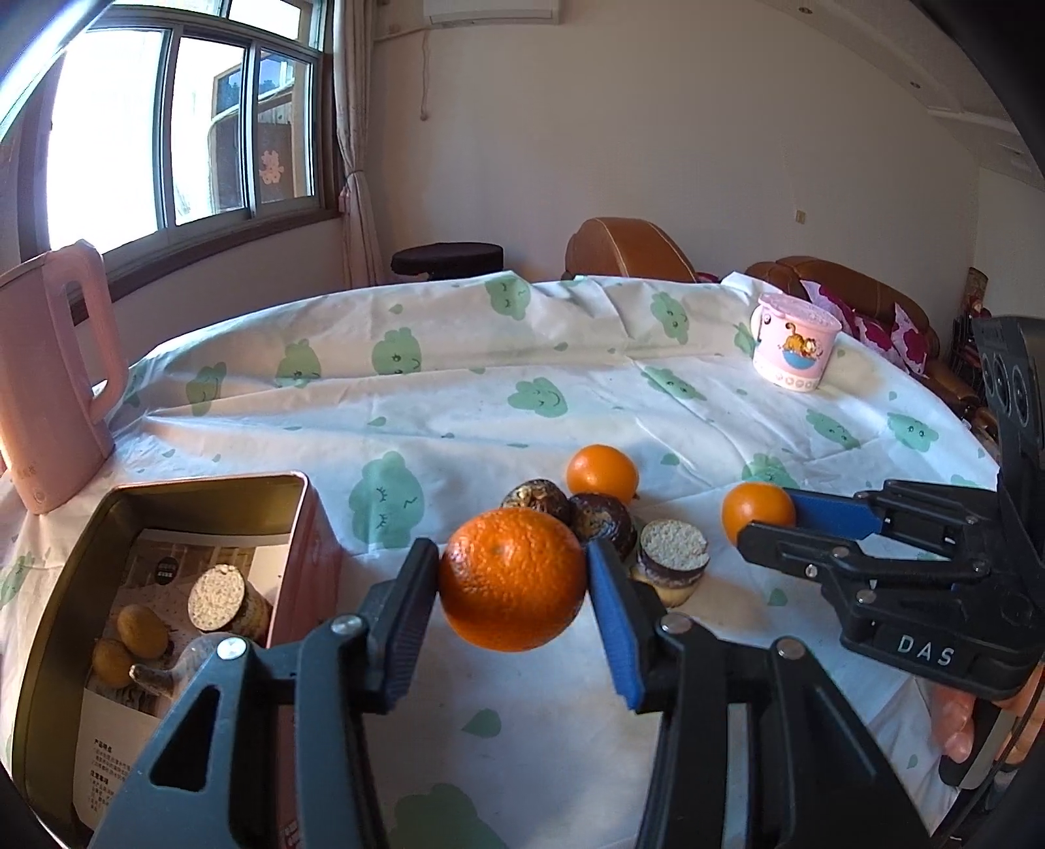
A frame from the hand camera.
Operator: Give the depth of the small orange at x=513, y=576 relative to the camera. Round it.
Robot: Looks like 10 cm.
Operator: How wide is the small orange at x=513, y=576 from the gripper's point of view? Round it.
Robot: I'd put it at 4 cm.
